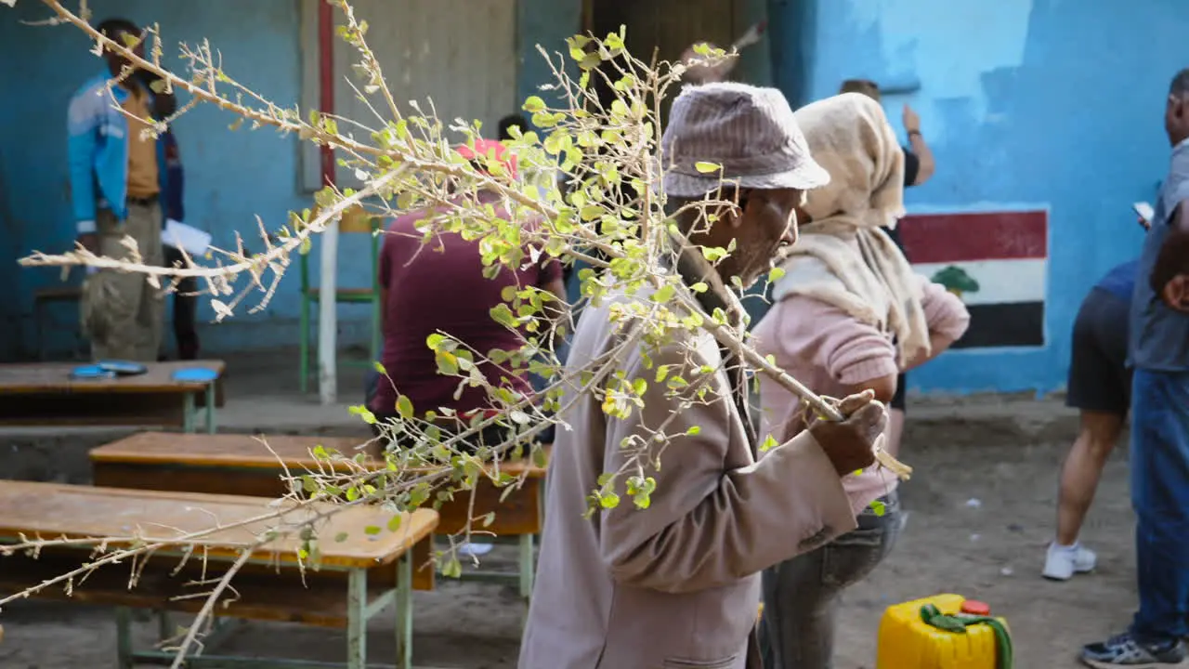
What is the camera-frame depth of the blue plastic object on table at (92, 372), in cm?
499.2
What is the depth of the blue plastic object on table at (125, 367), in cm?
507.4
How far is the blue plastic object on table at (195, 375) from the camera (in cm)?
503.1
